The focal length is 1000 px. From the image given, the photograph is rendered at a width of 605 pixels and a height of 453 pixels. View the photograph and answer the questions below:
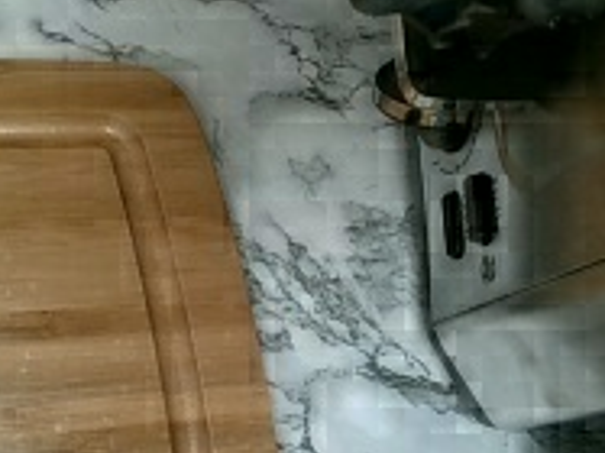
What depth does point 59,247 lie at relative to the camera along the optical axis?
9.70 inches

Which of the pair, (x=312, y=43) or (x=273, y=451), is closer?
(x=273, y=451)

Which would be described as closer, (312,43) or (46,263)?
(46,263)

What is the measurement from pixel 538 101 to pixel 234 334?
0.097m

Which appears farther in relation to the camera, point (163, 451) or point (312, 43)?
point (312, 43)

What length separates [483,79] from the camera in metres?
0.196

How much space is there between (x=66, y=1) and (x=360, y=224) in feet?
0.343

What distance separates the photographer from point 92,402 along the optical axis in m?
0.239

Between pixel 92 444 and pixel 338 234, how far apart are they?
91 mm

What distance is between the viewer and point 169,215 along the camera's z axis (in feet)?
0.838

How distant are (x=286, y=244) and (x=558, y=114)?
0.104m

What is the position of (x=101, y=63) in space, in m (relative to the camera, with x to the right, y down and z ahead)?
(-0.053, -0.044, 0.264)

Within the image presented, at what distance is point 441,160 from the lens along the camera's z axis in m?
0.249

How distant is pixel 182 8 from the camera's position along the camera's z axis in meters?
0.288

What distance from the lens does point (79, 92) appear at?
0.844 feet

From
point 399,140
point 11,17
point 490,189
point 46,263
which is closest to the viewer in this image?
point 490,189

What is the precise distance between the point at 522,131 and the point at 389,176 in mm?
86

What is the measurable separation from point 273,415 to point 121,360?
0.133ft

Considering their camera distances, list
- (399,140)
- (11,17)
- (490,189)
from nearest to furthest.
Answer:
1. (490,189)
2. (11,17)
3. (399,140)

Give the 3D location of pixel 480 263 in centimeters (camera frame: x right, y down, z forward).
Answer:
(4.1, 0.9, 23.0)

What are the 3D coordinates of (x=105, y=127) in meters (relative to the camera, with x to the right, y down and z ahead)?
(-0.051, -0.026, 0.257)

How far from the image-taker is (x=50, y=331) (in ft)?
0.791

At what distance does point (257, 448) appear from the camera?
0.247 m
